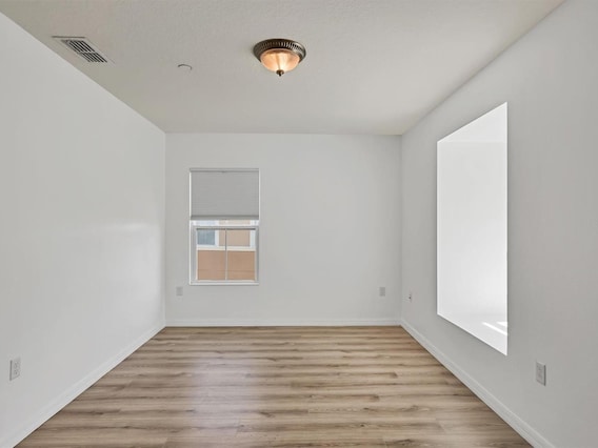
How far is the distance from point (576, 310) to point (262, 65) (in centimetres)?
254

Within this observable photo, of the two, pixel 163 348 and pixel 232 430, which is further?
pixel 163 348

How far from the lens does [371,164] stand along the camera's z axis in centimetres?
516

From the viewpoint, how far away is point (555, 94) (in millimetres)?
2146

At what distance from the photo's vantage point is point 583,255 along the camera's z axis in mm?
1934

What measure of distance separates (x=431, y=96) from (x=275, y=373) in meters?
2.91

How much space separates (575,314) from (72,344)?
333cm

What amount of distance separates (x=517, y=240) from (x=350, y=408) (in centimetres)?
164

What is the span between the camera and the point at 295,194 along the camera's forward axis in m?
5.13

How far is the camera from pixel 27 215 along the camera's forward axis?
2416 mm

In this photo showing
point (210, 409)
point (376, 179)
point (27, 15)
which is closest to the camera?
point (27, 15)

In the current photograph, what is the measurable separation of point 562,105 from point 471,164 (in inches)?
81.0

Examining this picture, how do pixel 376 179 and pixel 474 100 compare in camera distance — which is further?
pixel 376 179

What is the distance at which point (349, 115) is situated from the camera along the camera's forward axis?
13.8 feet

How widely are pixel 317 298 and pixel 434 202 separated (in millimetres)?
2046

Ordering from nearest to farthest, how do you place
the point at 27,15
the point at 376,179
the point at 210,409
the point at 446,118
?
the point at 27,15, the point at 210,409, the point at 446,118, the point at 376,179

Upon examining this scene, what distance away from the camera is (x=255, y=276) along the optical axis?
5.16 m

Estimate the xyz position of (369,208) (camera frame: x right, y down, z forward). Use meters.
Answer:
(0.94, -0.21, 5.17)

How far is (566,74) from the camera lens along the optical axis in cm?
205

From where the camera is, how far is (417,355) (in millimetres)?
3909

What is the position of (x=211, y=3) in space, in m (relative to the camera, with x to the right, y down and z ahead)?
(-0.48, -1.20, 2.10)

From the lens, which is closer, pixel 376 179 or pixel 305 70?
pixel 305 70

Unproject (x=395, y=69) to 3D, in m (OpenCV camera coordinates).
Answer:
(0.75, -1.19, 2.97)
